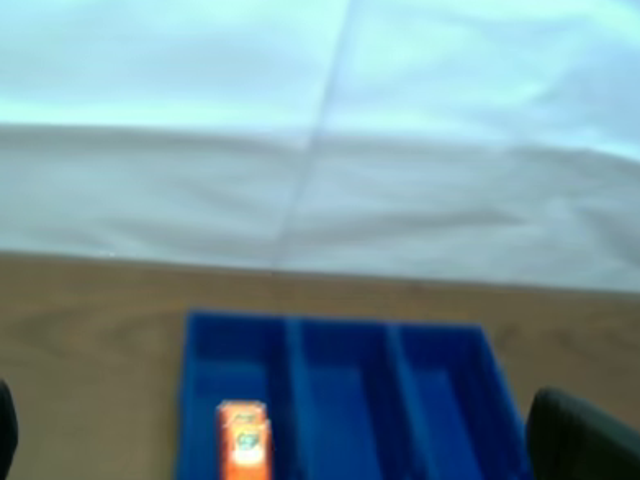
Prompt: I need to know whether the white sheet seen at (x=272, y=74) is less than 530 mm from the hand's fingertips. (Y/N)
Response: Y

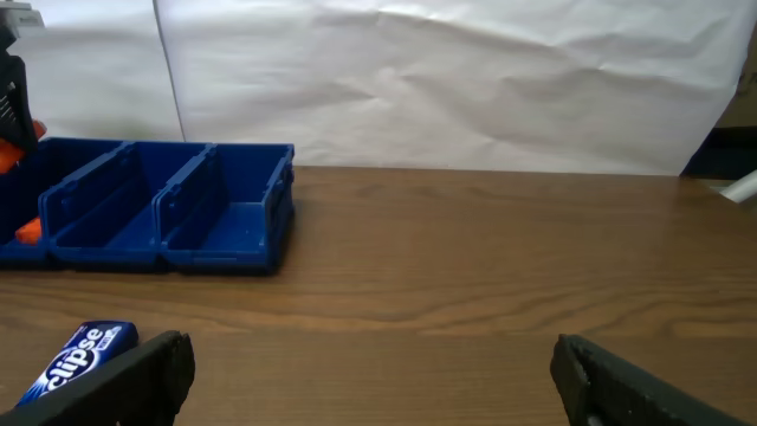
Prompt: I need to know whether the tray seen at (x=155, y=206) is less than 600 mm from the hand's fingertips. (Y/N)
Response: Y

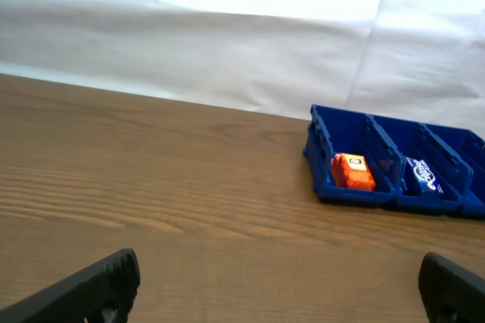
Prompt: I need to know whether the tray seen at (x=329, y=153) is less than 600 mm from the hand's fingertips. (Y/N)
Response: Y

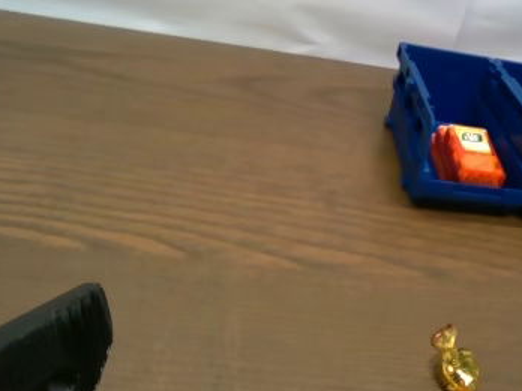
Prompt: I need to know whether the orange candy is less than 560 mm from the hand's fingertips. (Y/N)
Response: Y

